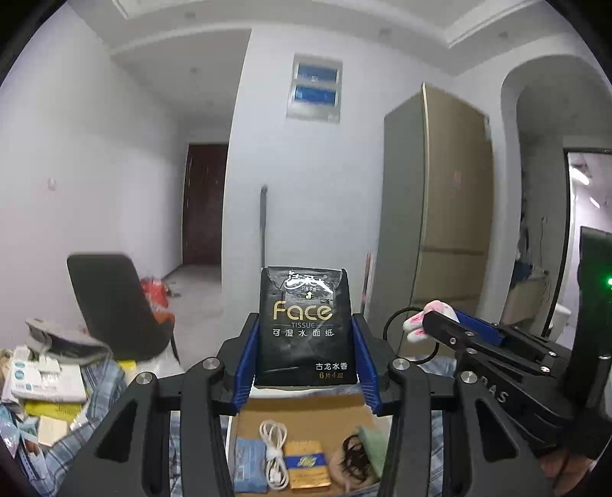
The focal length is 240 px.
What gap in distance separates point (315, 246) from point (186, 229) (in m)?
3.142

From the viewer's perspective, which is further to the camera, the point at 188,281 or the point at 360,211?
the point at 188,281

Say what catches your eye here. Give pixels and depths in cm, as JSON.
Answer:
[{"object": "cardboard box", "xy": [306, 417], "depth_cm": 33.0}, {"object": "black tissue pack", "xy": [306, 325], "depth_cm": 10.4}]

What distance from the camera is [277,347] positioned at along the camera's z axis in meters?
0.098

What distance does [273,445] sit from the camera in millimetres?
250

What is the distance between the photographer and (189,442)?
4.1 cm

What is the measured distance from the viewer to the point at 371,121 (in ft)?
4.194

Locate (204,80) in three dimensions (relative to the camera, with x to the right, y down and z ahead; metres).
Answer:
(-1.074, -1.891, 1.789)

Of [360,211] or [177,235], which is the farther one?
[177,235]

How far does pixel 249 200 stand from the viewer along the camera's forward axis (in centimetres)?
127.8

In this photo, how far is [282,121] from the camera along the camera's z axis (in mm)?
1211

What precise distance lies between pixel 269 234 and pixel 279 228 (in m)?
0.069

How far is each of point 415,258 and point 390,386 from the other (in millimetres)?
1056

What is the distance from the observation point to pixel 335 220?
137.5 centimetres

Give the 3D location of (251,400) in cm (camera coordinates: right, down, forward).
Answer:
(-8.7, 23.2, 32.4)

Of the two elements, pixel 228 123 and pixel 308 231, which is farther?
pixel 228 123

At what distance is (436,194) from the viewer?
91.1 centimetres

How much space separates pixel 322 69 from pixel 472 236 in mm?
1349
